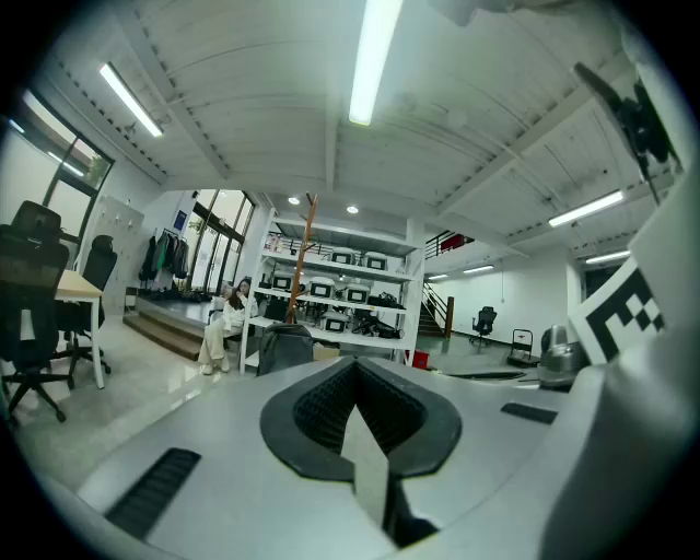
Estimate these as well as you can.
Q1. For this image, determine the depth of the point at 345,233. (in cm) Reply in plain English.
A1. The camera is separated from the point at 345,233 by 187.8 cm.

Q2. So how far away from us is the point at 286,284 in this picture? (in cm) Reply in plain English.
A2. Looking through the camera, the point at 286,284 is about 188.6 cm away.

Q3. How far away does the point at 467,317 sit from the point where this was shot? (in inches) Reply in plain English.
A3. The distance from the camera to the point at 467,317 is 201.3 in.

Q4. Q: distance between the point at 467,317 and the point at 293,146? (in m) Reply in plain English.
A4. Taking depth into account, the point at 467,317 and the point at 293,146 are 6.663 m apart.

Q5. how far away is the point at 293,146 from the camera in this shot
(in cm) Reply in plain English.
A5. In camera coordinates, the point at 293,146 has a depth of 172.0 cm.

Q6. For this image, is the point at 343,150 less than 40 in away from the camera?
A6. No

